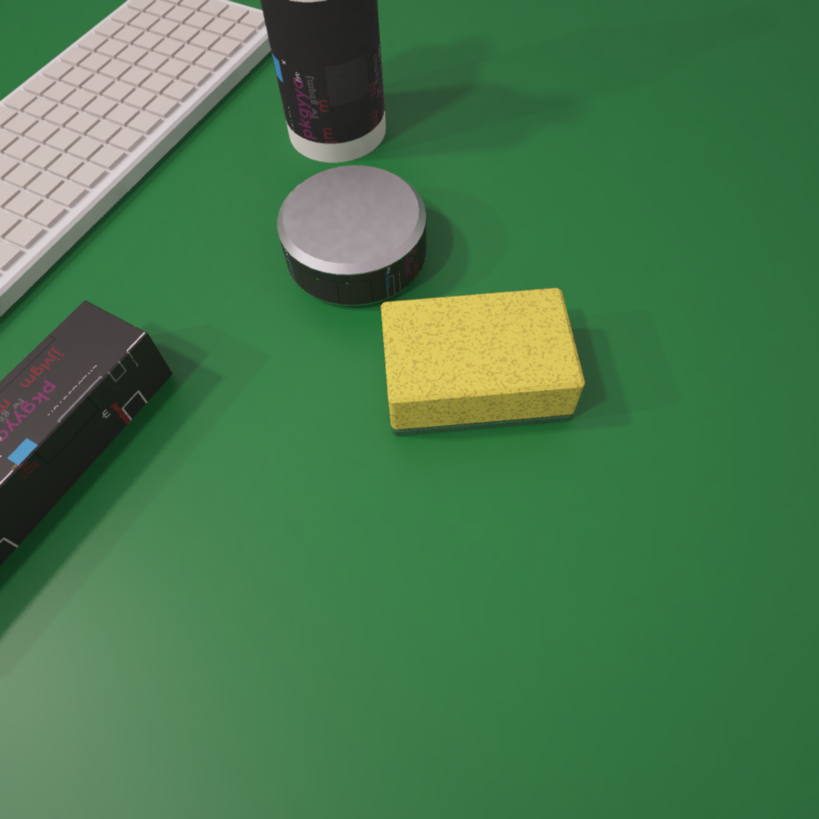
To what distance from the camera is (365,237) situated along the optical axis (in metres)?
0.366

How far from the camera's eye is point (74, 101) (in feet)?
1.515

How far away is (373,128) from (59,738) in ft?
1.254

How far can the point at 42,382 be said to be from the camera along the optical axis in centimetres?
31.9

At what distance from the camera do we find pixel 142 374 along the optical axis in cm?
34.4

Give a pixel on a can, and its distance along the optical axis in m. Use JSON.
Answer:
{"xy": [353, 235], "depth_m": 0.367}

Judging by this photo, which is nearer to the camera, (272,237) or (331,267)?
(331,267)

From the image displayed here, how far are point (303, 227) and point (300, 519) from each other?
0.533 feet

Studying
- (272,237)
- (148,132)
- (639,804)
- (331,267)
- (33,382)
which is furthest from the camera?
(148,132)

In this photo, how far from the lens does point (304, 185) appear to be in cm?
38.8

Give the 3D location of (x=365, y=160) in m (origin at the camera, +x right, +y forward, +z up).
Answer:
(-0.030, 0.448, 0.167)

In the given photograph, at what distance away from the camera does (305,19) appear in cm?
36.5

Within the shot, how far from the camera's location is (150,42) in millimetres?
494

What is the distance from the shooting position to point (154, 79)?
1.547 ft

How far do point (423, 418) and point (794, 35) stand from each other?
0.443m

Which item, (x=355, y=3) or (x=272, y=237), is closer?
(x=355, y=3)

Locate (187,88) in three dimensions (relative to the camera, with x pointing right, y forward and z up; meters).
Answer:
(-0.155, 0.466, 0.225)

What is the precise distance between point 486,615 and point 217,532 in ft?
0.436
